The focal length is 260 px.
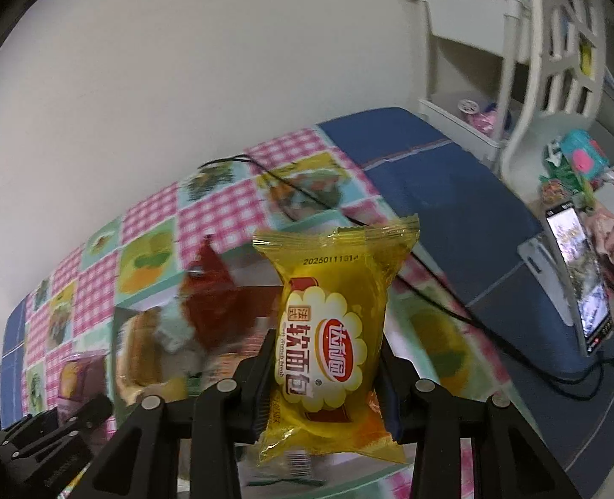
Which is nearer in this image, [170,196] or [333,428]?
[333,428]

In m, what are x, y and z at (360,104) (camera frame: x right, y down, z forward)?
(0.100, -0.286, 0.449)

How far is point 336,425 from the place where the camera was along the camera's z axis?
7.4 centimetres

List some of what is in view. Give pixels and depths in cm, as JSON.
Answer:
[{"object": "yellow bread pack", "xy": [332, 342], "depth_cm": 8.0}]

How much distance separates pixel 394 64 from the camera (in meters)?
0.403

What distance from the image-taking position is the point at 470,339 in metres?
0.189

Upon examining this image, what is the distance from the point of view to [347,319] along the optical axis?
82 millimetres

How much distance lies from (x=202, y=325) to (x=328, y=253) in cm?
13.6

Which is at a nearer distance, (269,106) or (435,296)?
(435,296)

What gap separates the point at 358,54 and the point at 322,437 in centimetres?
52.8

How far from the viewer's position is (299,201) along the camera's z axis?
0.318 meters

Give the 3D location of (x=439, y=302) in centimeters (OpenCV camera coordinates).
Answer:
(12.2, 4.7, 21.6)

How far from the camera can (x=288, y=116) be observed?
0.424m

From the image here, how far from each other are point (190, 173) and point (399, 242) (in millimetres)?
430

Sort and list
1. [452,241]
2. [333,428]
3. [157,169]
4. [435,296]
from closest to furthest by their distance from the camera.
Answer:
[333,428] → [435,296] → [452,241] → [157,169]

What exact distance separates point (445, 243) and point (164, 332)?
0.302 m

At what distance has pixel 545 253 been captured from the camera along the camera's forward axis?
204mm

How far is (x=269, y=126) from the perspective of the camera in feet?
1.396
